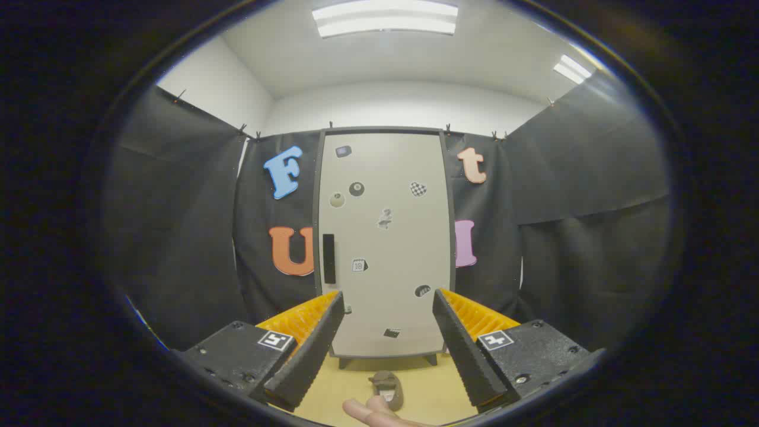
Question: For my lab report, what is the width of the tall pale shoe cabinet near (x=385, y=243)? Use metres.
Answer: about 0.348 metres

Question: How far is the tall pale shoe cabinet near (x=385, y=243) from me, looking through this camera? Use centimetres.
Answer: about 49.0 centimetres

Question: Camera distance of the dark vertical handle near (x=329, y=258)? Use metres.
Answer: about 0.468 metres

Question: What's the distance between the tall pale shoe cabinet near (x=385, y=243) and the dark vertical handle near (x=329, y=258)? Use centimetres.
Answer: about 15.0 centimetres

